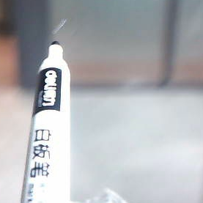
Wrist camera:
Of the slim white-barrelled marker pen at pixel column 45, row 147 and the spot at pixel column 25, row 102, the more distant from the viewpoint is the spot at pixel column 25, row 102.
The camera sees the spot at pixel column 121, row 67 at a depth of 299 cm.
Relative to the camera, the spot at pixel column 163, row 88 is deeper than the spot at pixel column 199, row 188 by 125 cm.
